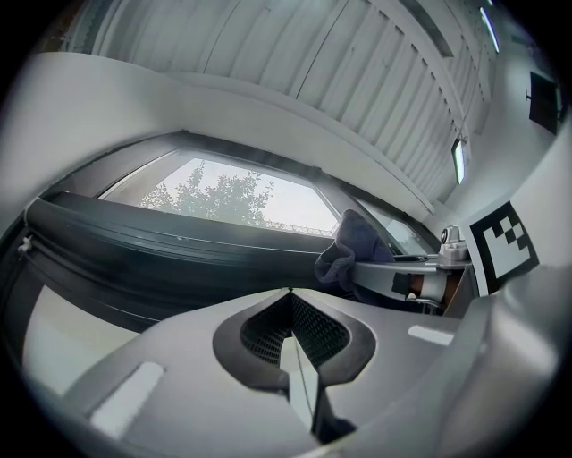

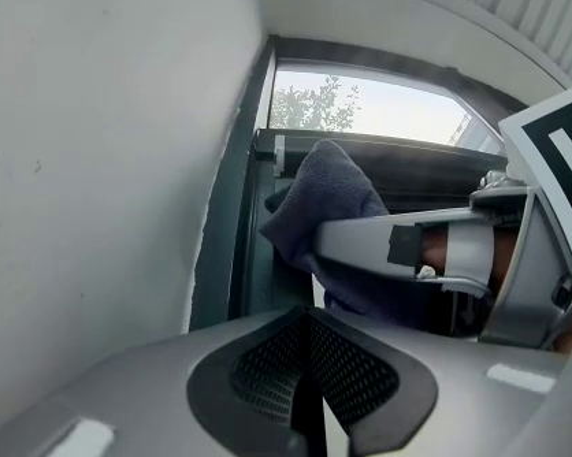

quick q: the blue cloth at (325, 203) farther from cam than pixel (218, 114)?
No.
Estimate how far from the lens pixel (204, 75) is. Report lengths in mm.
165 mm.
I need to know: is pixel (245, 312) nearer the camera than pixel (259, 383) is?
No.
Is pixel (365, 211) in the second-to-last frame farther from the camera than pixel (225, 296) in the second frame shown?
Yes.
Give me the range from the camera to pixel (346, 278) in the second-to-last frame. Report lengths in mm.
151 mm.
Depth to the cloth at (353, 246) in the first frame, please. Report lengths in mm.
146 mm.
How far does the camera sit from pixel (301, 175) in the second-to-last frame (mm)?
920 mm.
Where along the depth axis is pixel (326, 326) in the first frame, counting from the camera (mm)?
67 mm.
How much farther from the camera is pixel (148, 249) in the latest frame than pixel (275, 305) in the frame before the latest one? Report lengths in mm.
24 mm.
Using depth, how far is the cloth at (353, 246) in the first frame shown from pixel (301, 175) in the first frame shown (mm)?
868 mm.
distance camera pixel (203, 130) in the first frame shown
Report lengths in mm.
635 mm.
